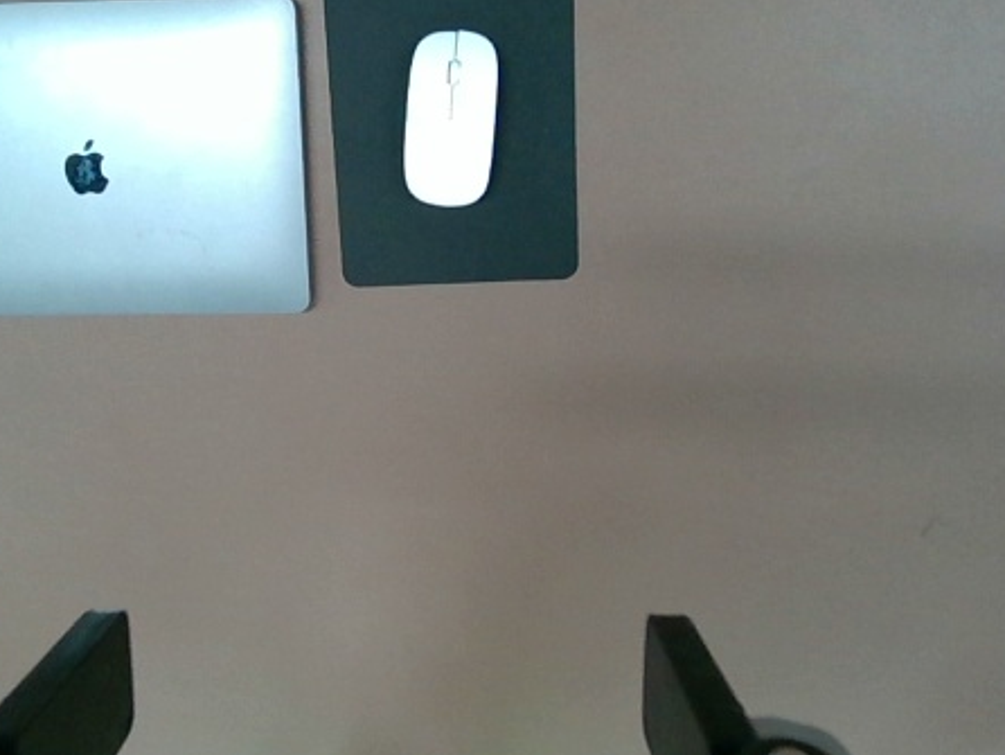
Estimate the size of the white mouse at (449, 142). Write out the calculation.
Real size ≈ 11.3 cm
Edge pixels: (446, 206), (455, 31)
Size in pixels = sqrt((455 - 446)^2 + (206 - 31)^2) = 175 px
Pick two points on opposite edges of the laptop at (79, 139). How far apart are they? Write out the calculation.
Real size ≈ 21.1 cm
Edge pixels: (76, 3), (85, 314)
Size in pixels = sqrt((85 - 76)^2 + (314 - 3)^2) = 311 px
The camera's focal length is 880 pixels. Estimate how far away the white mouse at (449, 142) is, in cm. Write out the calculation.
Distance from the camera = focal length * real size / size in pixels = 880 * 11.3 / 175 = 56.8 cm
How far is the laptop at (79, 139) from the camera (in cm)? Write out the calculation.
Distance from the camera = focal length * real size / size in pixels = 880 * 21.1 / 311 = 59.7 cm
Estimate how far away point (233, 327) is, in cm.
62.4
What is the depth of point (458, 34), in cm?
56.5
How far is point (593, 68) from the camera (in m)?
0.577
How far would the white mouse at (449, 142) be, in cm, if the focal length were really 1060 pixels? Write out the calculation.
Distance from the camera = focal length * real size / size in pixels = 1060 * 11.3 / 175 = 68.4 cm
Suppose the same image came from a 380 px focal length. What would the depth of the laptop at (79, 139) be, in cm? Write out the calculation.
Distance from the camera = focal length * real size / size in pixels = 380 * 21.1 / 311 = 25.8 cm
